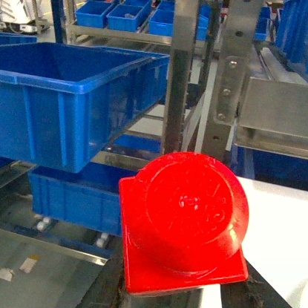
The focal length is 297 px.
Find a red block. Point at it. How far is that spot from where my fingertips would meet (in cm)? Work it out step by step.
Where the fingertips would meet: at (173, 249), depth ≈ 10.1 cm
Red block: at (184, 219), depth ≈ 6.6 cm
Ahead = object depth - fingertip depth = 6.6 - 10.1 = -3.5 cm
Right of the fingertips ≈ -0.1 cm
Down from the fingertips ≈ -1.5 cm
Total distance = √(ahead² + right² + down²) = √((-3.5)² + (-0.1)² + (-1.5)²) = 3.8 cm
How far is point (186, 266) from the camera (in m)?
0.070
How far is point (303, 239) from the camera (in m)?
0.418
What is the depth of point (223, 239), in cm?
6.7
